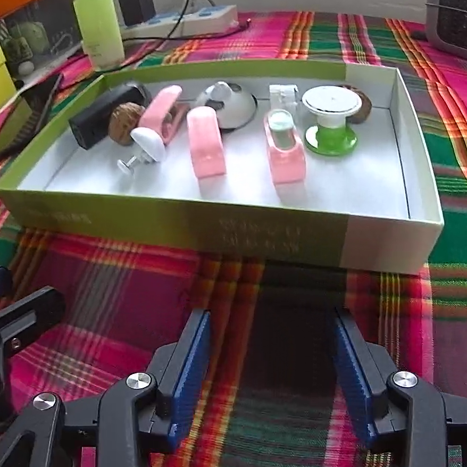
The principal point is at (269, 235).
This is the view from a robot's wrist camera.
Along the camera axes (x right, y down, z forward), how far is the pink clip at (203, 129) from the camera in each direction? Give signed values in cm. (-3.6, -6.1, 17.7)
